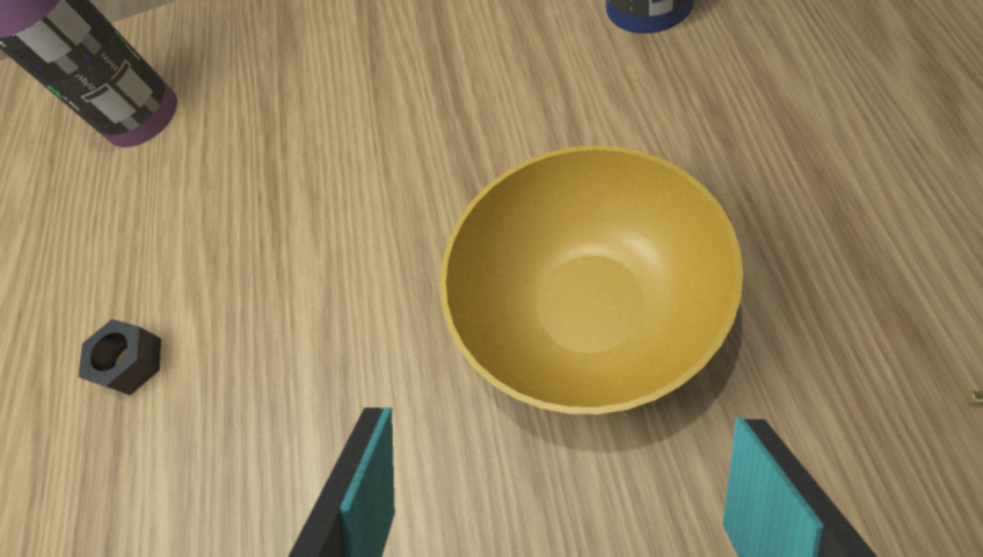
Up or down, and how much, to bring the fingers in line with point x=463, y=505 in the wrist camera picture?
down 4.9 inches
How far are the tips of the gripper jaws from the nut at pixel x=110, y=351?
14.6 inches
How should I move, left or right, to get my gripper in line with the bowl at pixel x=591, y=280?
right
